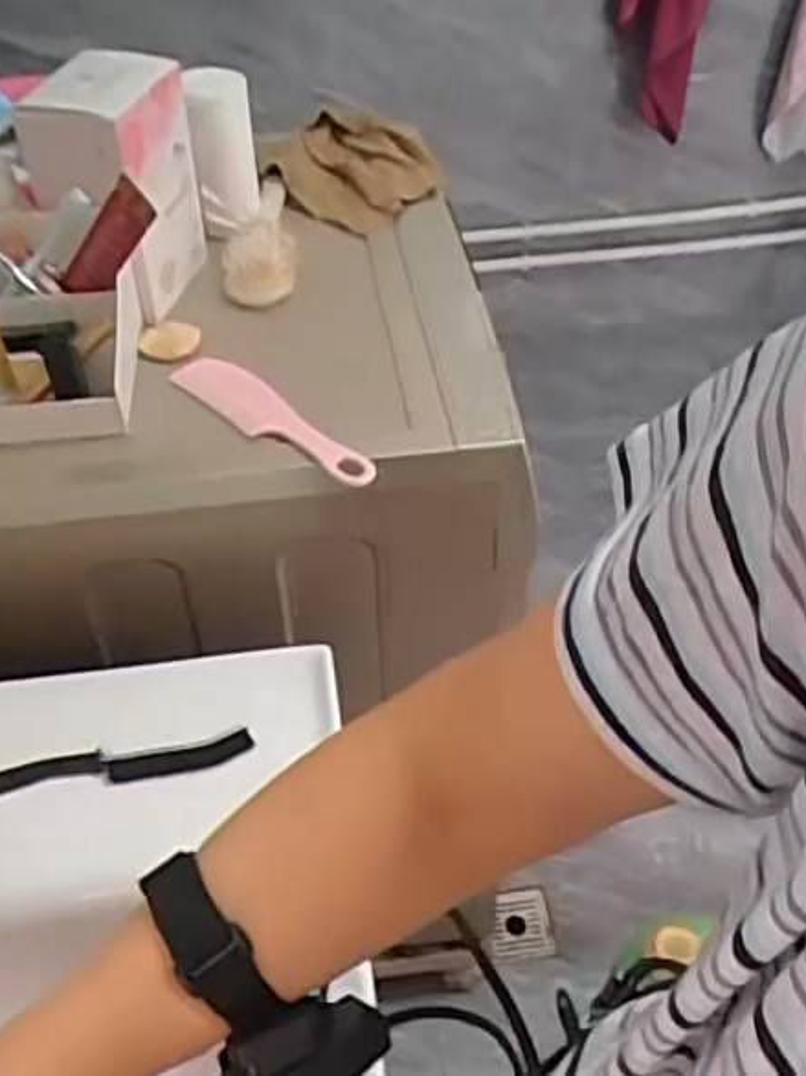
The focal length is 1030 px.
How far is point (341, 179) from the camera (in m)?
0.921
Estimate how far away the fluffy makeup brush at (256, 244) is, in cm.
90.2
